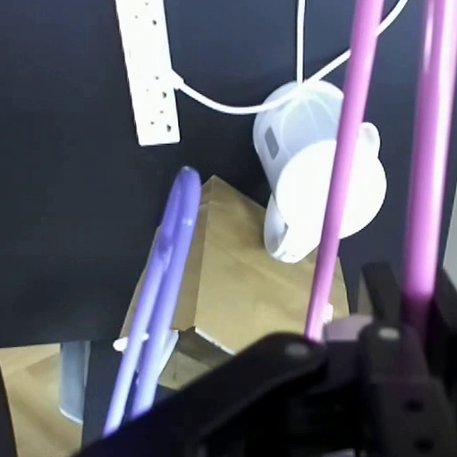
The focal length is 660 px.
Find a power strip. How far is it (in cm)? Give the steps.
Location: (155, 118)
Edge pixels: (120, 29), (166, 23)
Size in pixels = sqrt((166 - 120)^2 + (29 - 23)^2) = 46 px
Real size ≈ 5.3 cm
Depth = focal length * real size / size in pixels = 660 * 5.3 / 46 = 76.0 cm
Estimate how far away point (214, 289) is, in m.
0.708
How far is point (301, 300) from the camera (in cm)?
81.1
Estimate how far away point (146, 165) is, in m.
0.858
